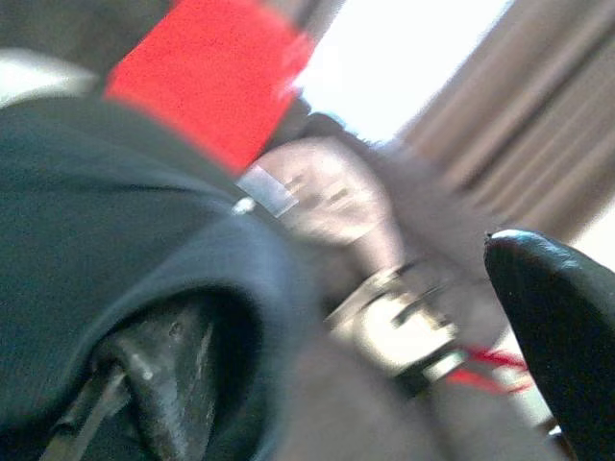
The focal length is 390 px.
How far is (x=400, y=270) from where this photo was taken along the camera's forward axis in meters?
1.075

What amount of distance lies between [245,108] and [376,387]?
715 millimetres

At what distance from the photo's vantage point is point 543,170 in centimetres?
131.7

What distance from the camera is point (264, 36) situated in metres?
0.969

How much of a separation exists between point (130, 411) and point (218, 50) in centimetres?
99.8

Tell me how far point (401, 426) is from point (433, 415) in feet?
0.573

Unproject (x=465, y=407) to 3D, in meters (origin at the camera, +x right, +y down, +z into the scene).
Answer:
(0.360, 0.425, 0.907)

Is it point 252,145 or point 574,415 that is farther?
point 252,145

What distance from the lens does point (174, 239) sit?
0.071 meters

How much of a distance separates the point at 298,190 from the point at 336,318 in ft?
1.085

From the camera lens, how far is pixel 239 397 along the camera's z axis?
0.244ft

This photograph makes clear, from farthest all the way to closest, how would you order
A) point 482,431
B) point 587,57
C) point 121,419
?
1. point 587,57
2. point 482,431
3. point 121,419

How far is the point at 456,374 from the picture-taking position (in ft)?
3.347

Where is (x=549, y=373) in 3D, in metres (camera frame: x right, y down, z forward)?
(0.048, 0.030, 0.079)

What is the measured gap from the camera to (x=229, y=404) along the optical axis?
75 mm

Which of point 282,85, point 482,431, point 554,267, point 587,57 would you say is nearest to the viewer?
point 554,267

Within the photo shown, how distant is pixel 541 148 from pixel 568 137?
8.6cm

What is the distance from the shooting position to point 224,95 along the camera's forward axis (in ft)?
3.033

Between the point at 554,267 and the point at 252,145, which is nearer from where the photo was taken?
the point at 554,267

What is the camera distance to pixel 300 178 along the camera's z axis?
3.046 feet

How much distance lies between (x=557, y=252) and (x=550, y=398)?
3.0cm

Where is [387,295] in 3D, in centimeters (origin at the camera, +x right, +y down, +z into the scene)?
(17.6, 15.9, 89.6)
